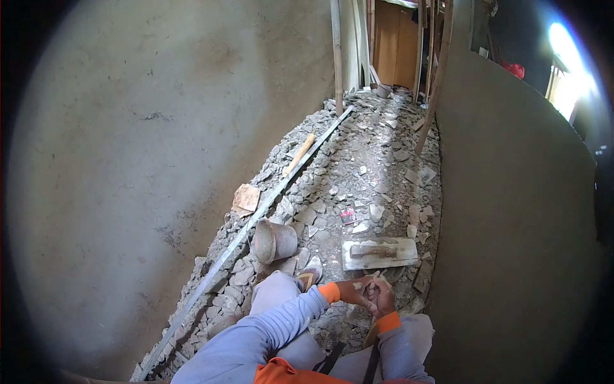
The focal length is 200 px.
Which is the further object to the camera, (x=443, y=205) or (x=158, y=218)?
(x=443, y=205)

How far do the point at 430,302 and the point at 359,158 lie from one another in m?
1.116

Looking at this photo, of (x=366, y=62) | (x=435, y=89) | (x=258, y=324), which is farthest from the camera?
(x=366, y=62)

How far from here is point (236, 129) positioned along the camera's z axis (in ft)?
3.228

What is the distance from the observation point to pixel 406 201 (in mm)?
1237

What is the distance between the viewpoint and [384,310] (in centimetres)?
41.7

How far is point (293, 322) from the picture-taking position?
0.374m

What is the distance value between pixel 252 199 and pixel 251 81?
2.334 ft

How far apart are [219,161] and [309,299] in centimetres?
84.2

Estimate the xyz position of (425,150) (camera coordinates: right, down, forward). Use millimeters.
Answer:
(1093, -431, 1589)

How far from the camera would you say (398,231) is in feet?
3.689

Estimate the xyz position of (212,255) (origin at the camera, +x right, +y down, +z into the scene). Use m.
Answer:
(-0.567, 0.343, 1.019)

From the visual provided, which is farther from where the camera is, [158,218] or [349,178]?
[349,178]

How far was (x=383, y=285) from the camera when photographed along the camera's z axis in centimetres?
44.4

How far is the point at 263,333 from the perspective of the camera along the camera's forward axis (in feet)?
1.064

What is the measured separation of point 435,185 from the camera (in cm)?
135.4

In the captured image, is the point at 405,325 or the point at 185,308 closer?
the point at 405,325

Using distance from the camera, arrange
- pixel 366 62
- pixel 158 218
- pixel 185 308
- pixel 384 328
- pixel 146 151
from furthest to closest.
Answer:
pixel 366 62 → pixel 185 308 → pixel 158 218 → pixel 146 151 → pixel 384 328

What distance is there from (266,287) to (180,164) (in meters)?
0.662

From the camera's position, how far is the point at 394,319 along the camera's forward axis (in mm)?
402

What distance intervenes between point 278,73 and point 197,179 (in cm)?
87.9

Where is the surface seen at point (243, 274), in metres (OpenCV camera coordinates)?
(-0.357, 0.421, 0.970)

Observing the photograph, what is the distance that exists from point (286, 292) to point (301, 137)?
4.011ft
